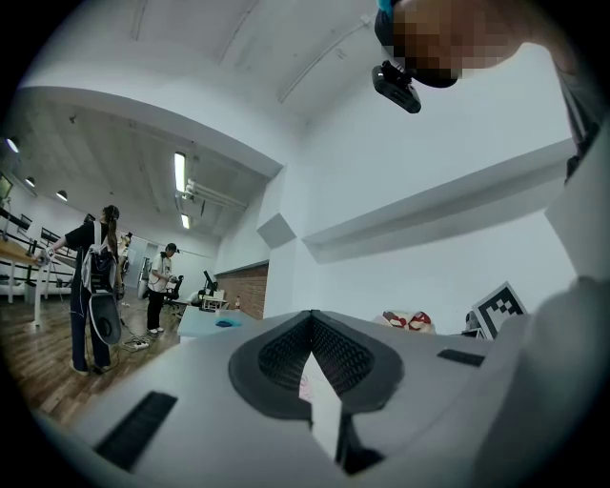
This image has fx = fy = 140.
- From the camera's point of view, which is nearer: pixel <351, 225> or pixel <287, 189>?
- pixel <351, 225>
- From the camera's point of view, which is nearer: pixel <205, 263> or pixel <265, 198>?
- pixel <265, 198>
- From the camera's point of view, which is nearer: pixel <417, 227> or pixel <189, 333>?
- pixel <417, 227>
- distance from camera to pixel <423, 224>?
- around 538 mm
